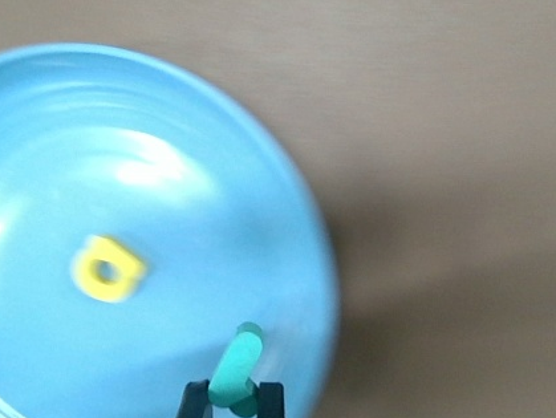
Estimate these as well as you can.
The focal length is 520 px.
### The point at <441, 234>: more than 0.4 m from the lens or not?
no

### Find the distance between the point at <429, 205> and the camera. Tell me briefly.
0.214 m or so.

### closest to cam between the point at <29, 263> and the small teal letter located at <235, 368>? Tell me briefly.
Looks like the small teal letter located at <235, 368>.

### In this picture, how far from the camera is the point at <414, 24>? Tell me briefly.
Around 0.206 m.

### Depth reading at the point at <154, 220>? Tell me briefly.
Looks like 0.216 m.

